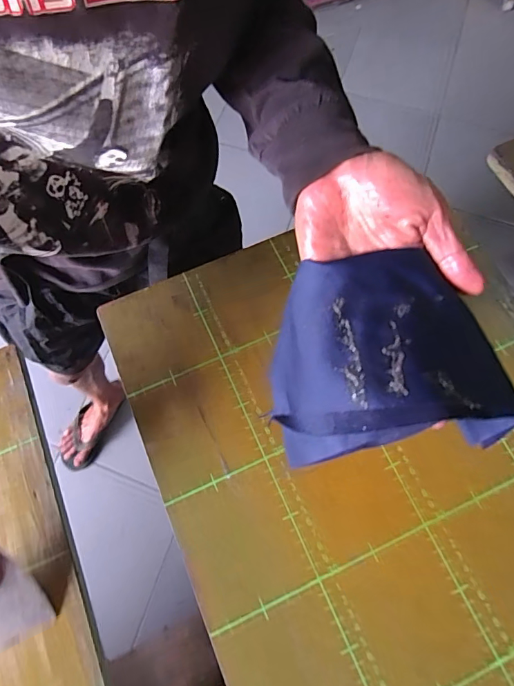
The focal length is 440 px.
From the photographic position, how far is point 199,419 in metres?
0.415

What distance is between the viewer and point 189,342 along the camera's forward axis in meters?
0.437

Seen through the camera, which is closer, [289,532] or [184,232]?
[289,532]

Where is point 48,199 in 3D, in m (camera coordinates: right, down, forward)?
(-0.181, -0.125, 0.351)

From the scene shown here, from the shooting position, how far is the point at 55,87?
0.743 feet

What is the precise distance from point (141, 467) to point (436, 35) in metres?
1.994

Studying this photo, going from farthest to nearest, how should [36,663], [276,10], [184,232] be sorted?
[184,232], [36,663], [276,10]

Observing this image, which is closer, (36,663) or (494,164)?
(36,663)

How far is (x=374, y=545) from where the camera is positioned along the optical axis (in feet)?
1.309

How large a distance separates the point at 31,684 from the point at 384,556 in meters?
0.297

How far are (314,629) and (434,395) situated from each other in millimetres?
234

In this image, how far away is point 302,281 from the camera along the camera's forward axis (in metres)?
0.307

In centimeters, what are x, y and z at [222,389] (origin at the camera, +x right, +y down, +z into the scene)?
(-3.6, 4.2, 42.5)

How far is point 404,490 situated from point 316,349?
19.3 centimetres

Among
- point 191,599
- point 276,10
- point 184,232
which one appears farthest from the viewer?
point 191,599

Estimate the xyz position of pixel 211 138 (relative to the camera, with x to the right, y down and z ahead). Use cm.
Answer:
(-5.1, -22.5, 45.2)

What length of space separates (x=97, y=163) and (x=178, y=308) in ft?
0.570

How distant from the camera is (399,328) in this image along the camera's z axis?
0.279 metres

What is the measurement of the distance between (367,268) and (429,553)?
255 mm

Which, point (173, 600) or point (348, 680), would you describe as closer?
point (348, 680)

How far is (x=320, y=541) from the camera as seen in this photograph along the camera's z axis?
1.307 feet

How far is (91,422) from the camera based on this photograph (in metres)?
1.184

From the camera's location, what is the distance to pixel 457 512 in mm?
409
